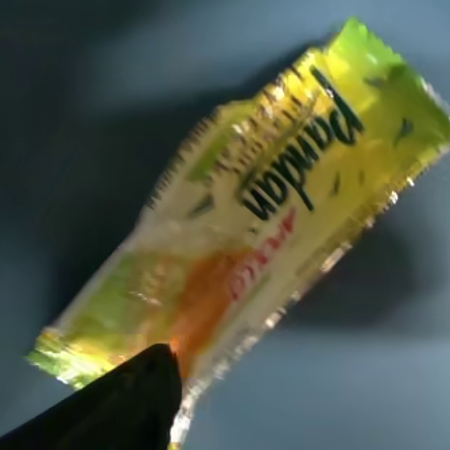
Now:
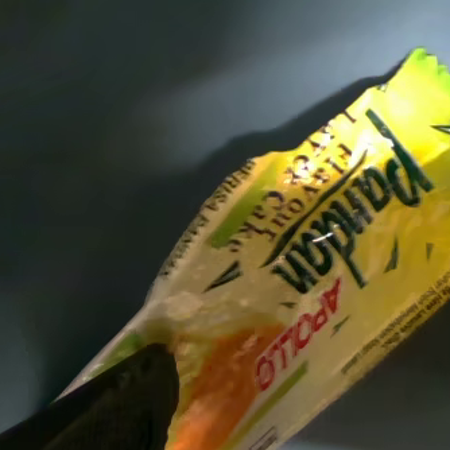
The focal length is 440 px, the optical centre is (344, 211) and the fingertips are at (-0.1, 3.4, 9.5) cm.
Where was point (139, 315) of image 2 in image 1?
[132, 238]
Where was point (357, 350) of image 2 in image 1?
[308, 257]
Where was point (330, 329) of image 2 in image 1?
[288, 246]
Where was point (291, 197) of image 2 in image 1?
[253, 140]
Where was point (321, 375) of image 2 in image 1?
[281, 281]
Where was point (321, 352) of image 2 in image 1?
[281, 264]
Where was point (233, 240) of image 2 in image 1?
[207, 176]
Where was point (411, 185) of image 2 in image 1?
[349, 129]
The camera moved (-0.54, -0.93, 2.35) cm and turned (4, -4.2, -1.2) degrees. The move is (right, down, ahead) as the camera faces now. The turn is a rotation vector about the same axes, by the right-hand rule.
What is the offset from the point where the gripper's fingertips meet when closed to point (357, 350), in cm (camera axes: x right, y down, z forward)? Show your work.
In image 1: (308, 257)
Lens distortion: small
With the camera's turn undone = (308, 257) rotated by (-4, 4.2, 1.2) degrees = (339, 288)
Parallax in y = 288 - 350 = -62 px
Pixels from centre = 288 - 211 = 77 px
Depth = (focal length * move down - pixels from centre * move ahead) / parallax = (440 * (-0.93) - 77 * 2.35) / (-62) = (-409.2 - 180.95) / (-62) = -590.15 / (-62) = 9.5 cm
Right of the camera = (x - centre x) * depth / focal length = (357 - 344) * 9.5 / 440 = 0.3 cm
Down from the camera = (y - centre y) * depth / focal length = (350 - 211) * 9.5 / 440 = 3.0 cm
From the fingertips = (right, down, depth) - fingertips = (0.3, 3.0, 9.5) - (-0.1, 3.4, 9.5) = (0.4, -0.4, 0.0) cm
If I closed now, would that point be between the fingertips? yes
